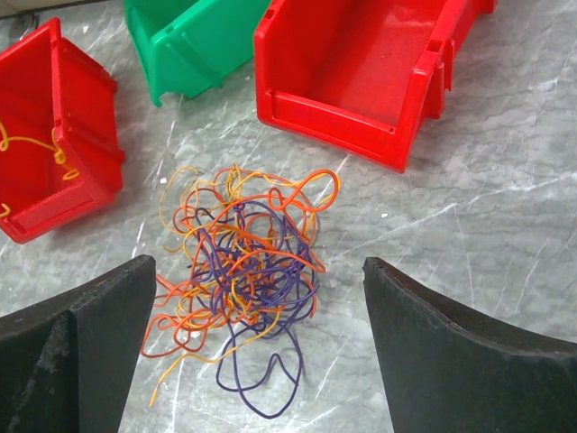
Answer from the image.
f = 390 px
> Distance, the point at 288,285 to the point at 20,185? (in mm)
309
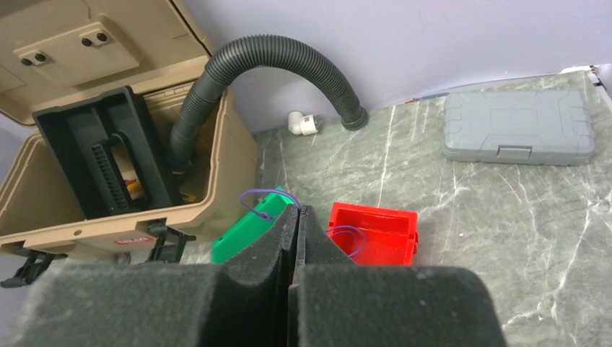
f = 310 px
> Distance, the point at 213,122 to the point at 380,53? (in mm)
314
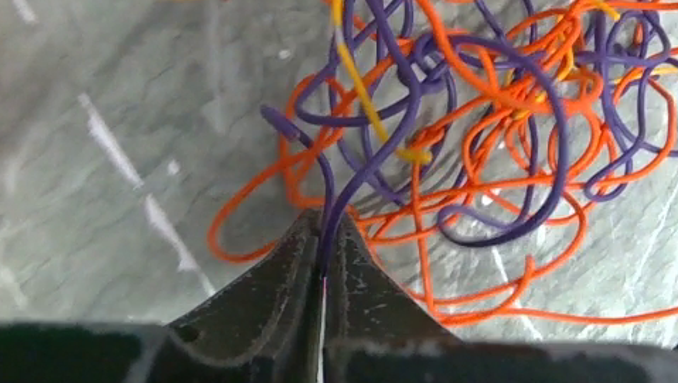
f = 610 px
> Distance, the point at 238,379 to the point at 221,284? (in mm)
116
